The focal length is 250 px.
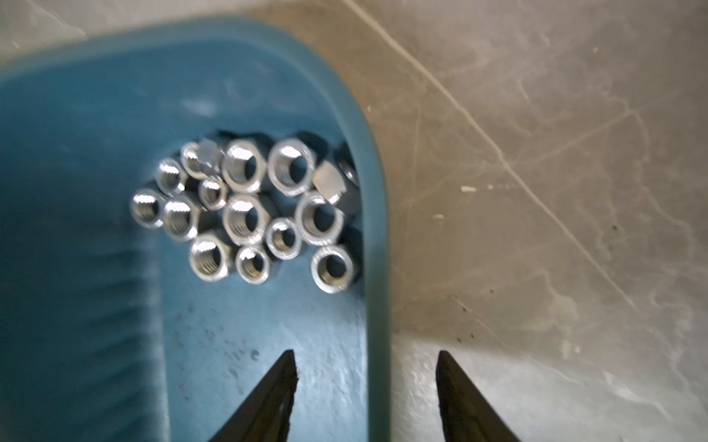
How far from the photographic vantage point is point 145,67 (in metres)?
0.09

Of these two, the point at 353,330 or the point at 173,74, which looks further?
the point at 353,330

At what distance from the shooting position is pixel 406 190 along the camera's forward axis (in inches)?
4.79

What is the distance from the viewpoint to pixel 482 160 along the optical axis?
114mm

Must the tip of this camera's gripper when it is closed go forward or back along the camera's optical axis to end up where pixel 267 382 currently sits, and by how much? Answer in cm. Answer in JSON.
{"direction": "back", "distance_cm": 1.9}

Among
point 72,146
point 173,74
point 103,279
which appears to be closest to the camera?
point 173,74

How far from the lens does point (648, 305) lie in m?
0.10

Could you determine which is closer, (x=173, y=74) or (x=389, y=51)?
(x=173, y=74)

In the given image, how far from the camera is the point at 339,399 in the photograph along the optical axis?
131 mm

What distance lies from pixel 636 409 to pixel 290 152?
18.7 centimetres

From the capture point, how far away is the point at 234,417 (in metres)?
0.06

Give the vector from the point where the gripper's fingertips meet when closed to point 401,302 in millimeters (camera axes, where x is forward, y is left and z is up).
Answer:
(29, -21, 13)

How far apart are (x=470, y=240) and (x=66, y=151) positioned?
0.647 ft

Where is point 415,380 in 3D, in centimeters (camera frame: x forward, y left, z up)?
(12.5, -2.8, -7.4)

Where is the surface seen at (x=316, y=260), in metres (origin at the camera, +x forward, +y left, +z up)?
(0.121, 0.021, -0.018)

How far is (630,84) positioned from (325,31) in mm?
136

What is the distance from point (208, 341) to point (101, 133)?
11.5 centimetres

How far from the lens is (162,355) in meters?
0.15

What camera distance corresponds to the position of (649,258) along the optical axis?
4.02 inches

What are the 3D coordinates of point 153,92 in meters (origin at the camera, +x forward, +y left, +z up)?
(0.105, 0.087, 0.051)

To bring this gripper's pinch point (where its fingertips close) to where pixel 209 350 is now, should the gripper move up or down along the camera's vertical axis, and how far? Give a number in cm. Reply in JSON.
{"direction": "down", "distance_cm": 2.1}

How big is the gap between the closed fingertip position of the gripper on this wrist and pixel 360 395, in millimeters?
48

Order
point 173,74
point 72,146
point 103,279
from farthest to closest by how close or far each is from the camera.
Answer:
point 103,279 > point 72,146 > point 173,74

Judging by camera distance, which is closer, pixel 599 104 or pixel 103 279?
pixel 599 104

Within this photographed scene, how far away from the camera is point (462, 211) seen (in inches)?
4.59

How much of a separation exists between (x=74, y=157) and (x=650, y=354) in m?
0.28

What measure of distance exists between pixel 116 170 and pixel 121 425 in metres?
0.14
